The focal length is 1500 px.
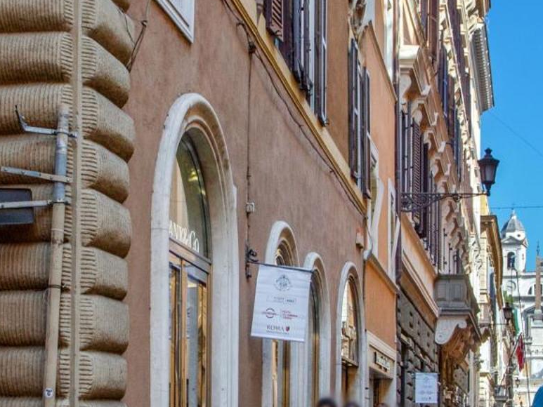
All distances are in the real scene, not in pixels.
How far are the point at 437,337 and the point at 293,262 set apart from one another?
24.7 meters

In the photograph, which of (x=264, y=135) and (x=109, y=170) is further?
(x=264, y=135)

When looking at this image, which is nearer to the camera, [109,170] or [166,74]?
[109,170]

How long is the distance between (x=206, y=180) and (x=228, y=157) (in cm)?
30

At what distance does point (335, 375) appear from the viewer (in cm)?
2006

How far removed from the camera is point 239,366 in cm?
1377

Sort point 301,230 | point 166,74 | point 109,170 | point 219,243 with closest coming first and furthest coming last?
1. point 109,170
2. point 166,74
3. point 219,243
4. point 301,230

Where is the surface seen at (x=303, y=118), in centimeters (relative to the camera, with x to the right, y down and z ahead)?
(38, -99, 1783)

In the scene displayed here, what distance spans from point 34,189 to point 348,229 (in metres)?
13.9

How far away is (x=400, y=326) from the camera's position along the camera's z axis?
3105 cm

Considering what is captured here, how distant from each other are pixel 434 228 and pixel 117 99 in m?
30.9

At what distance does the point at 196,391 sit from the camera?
1260 cm

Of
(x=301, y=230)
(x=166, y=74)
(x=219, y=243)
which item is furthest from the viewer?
(x=301, y=230)

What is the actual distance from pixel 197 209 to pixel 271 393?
361cm

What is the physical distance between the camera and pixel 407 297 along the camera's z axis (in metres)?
32.9

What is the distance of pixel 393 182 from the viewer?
29485 mm

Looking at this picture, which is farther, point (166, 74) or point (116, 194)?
point (166, 74)

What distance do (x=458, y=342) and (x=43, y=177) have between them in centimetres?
3615

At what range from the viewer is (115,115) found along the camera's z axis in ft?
30.6

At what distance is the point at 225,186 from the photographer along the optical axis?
13.1 meters

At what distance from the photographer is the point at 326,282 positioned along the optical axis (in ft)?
64.7

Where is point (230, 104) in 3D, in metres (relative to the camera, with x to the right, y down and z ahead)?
(-0.37, -0.87, 13.37)

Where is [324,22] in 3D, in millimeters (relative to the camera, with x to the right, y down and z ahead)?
(662, -2293, 19391)
